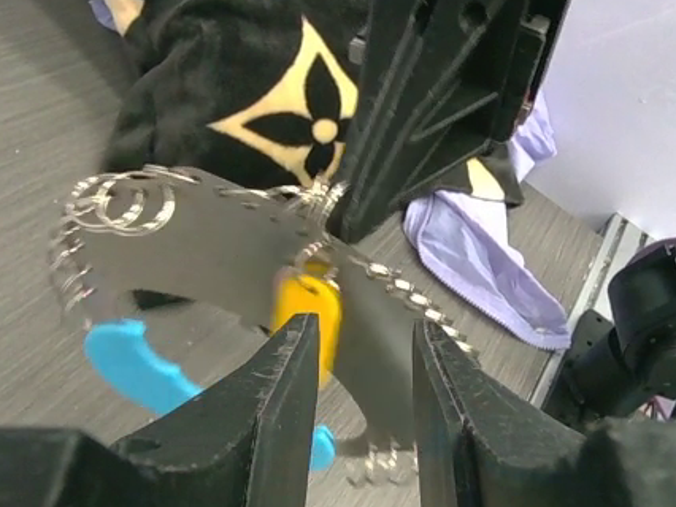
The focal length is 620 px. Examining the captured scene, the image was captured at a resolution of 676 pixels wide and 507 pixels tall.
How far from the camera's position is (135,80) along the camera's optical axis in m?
0.600

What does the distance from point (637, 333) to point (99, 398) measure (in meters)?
0.367

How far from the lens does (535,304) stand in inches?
21.94

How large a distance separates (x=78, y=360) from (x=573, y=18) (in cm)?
61.3

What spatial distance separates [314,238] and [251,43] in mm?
296

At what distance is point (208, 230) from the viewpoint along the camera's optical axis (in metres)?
0.211

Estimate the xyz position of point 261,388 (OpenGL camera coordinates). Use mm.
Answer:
(-12, -21, -97)

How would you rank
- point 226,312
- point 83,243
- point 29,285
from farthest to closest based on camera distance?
point 226,312 > point 29,285 > point 83,243

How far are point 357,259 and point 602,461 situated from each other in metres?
0.169

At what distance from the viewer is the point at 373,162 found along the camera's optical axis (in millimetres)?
199

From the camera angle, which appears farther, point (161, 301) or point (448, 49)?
point (161, 301)

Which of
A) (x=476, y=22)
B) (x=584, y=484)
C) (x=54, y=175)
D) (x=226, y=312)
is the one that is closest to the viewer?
(x=584, y=484)

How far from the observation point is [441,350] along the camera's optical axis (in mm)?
116

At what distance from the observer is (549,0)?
21.2 cm

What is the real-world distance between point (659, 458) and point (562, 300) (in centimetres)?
61.9

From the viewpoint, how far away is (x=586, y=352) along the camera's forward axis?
52.0 cm

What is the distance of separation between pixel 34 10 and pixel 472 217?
46.7 cm

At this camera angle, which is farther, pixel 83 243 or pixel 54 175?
pixel 54 175

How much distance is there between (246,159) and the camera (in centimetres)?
47.2

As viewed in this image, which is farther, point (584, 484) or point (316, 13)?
point (316, 13)

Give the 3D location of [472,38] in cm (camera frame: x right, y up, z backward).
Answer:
(4.1, 6.6, -19.0)

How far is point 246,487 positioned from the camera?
0.071 meters

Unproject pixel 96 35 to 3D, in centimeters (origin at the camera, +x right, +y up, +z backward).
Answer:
(-23.8, 21.5, -62.4)
